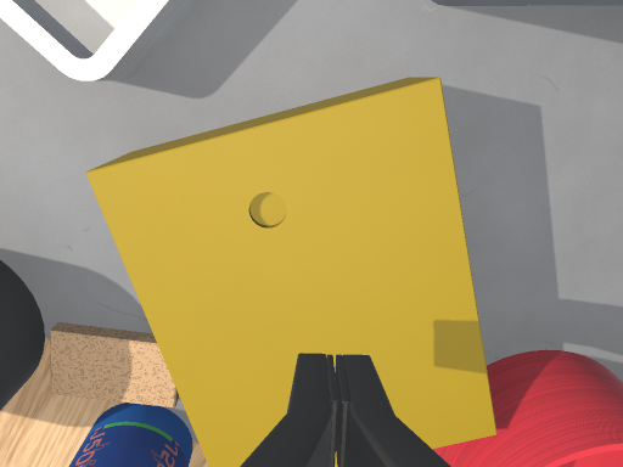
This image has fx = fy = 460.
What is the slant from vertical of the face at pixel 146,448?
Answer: 0°
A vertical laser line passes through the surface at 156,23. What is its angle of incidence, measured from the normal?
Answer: 89°
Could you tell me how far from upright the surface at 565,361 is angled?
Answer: 1°
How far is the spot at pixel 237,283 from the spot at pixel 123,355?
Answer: 9cm
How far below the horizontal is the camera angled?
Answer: 71°
